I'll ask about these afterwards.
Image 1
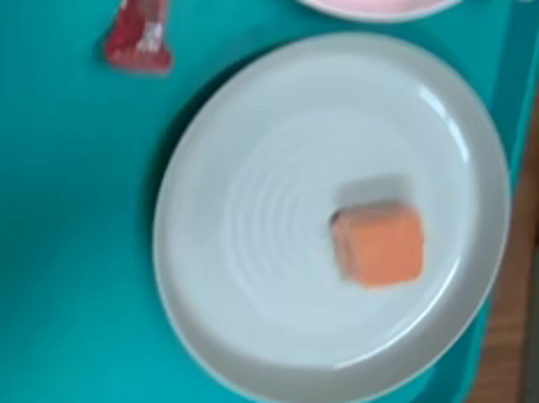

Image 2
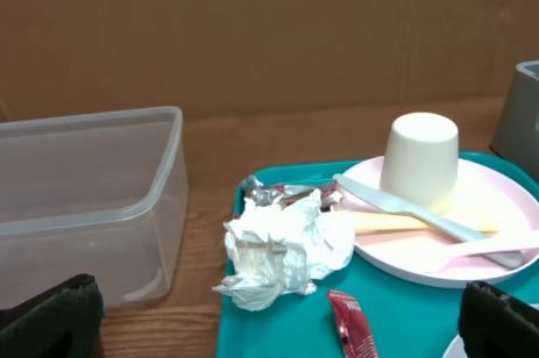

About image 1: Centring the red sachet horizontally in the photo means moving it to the right.
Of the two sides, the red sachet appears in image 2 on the right.
